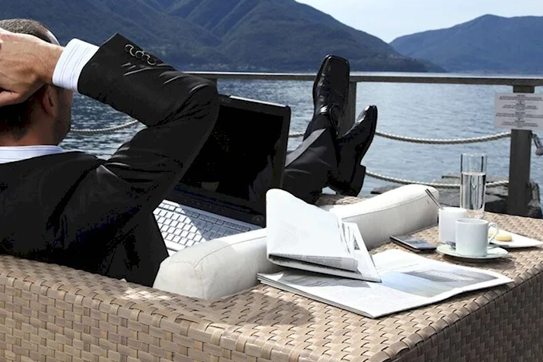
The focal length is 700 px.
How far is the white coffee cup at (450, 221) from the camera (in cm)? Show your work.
Opposite edges: (453, 206), (453, 243)
Real span across the view ≈ 7.7 cm
Apparent span = 243 - 206 = 37 px
Distance = focal length * real span / apparent span = 700 * 7.7 / 37 = 145.7 cm
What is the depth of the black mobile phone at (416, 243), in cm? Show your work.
Opposite edges: (391, 236), (431, 251)
Real span across the view ≈ 8.8 cm
Apparent span = sqrt((431 - 391)^2 + (251 - 236)^2) = 43 px
Distance = focal length * real span / apparent span = 700 * 8.8 / 43 = 143.3 cm
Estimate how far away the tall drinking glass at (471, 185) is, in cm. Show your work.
Opposite edges: (473, 153), (473, 217)
Real span across the view ≈ 14.7 cm
Apparent span = 217 - 153 = 64 px
Distance = focal length * real span / apparent span = 700 * 14.7 / 64 = 160.8 cm
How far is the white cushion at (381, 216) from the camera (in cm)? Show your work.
Opposite edges: (339, 218), (438, 192)
Real span across the view ≈ 22.2 cm
Apparent span = sqrt((438 - 339)^2 + (218 - 192)^2) = 102 px
Distance = focal length * real span / apparent span = 700 * 22.2 / 102 = 152.4 cm
